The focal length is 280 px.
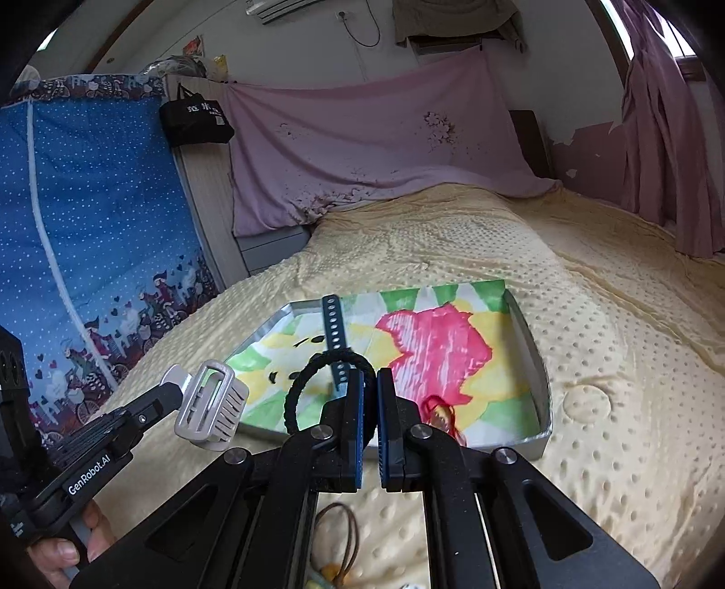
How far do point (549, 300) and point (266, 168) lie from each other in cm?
152.8

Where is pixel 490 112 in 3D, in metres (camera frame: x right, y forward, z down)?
(0.725, 1.200, -1.116)

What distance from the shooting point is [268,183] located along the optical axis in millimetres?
1351

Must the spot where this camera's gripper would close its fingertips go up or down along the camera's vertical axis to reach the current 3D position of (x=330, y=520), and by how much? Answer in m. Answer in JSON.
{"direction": "down", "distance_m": 0.114}

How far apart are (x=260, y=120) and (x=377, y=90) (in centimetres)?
73.5

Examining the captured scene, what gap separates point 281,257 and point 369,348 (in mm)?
1219

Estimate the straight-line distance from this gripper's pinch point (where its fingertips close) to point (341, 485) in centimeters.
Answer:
6.5

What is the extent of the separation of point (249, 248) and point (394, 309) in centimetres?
128.9

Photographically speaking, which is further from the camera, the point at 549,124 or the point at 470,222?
the point at 549,124

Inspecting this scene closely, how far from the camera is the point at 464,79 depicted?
115.7cm

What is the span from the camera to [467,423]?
205mm

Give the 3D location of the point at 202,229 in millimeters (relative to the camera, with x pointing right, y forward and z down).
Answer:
(-815, 1195, -385)

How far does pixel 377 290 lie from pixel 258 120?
1576 mm

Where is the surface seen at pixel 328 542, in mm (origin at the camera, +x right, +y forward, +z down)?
(-24, 136, 159)

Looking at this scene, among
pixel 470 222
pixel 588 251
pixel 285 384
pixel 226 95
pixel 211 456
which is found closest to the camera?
pixel 211 456

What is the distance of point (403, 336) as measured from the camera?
349 mm

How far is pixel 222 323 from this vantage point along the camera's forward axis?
0.485 meters

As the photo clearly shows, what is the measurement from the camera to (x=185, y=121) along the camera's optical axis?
86.1 centimetres

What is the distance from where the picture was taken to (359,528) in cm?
14.2

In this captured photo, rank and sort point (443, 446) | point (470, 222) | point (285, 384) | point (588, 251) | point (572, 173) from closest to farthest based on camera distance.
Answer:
1. point (443, 446)
2. point (285, 384)
3. point (588, 251)
4. point (470, 222)
5. point (572, 173)

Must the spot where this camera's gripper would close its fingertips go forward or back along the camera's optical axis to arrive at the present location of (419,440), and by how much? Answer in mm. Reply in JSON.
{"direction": "back", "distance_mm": 55}

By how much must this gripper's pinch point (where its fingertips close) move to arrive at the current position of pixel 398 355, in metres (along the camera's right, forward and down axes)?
(0.038, 0.190, 0.021)

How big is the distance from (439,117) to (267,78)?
1.172m

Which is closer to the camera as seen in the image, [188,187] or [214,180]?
[188,187]

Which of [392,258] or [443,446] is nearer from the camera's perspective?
[443,446]

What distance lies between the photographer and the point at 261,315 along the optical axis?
49.2 cm

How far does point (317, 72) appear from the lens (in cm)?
128.8
